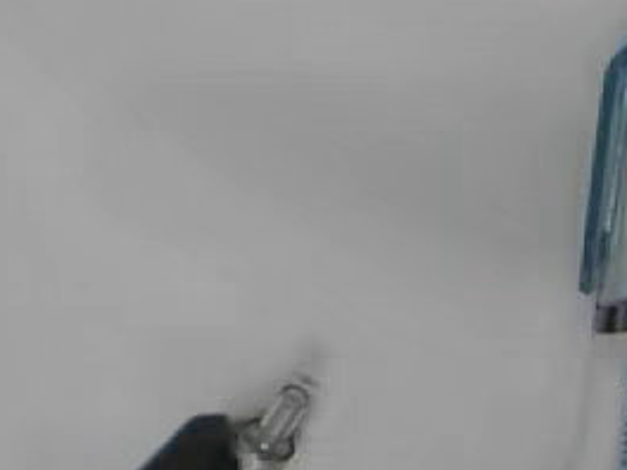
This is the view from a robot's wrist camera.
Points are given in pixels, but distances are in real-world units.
| the spot at pixel column 179, row 181 to the spot at pixel column 618, row 8 dist | 0.09 metres |
| the spot at pixel column 618, row 8 z distance from camera | 0.18 metres |
| camera depth of the spot at pixel column 625, row 81 | 0.18 metres |
